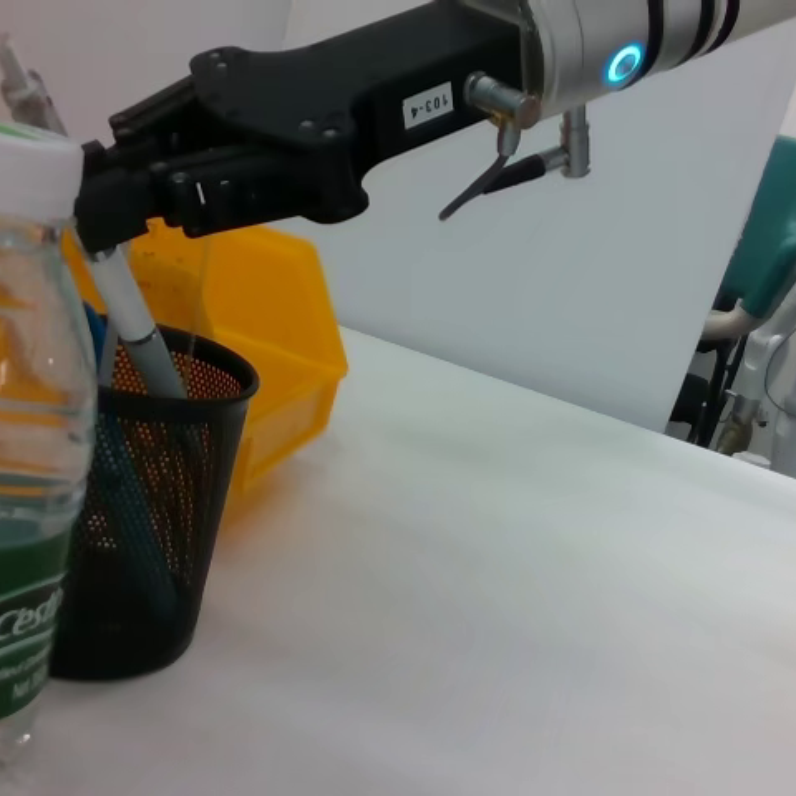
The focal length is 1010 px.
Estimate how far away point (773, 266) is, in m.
1.601
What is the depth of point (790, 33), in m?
0.744
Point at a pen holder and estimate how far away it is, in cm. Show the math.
Location: (145, 531)
Opposite edges: (104, 678), (192, 338)
Span in pixels = sqrt((192 - 104)**2 + (678 - 338)**2) = 351 px
True span ~ 12.5 cm
Distance from the camera = focal length * true span / span in pixels = 1010 * 12.5 / 351 = 36.0 cm
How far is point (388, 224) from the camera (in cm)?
85.8
